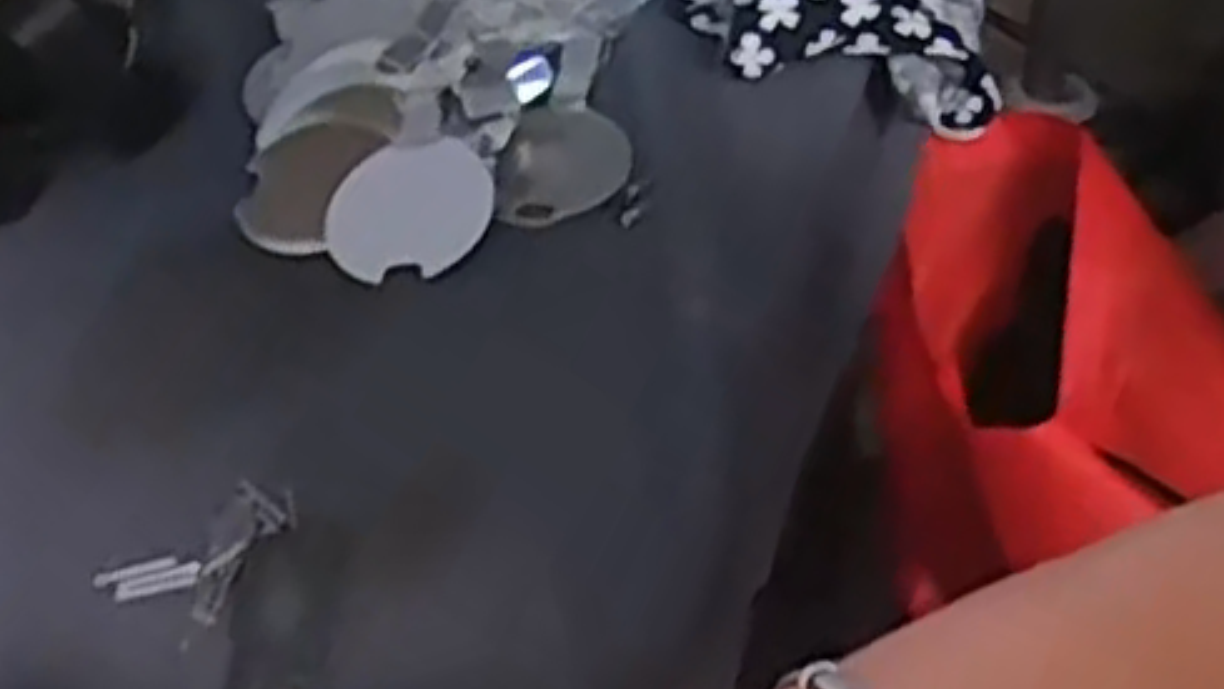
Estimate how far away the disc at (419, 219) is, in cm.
51.4
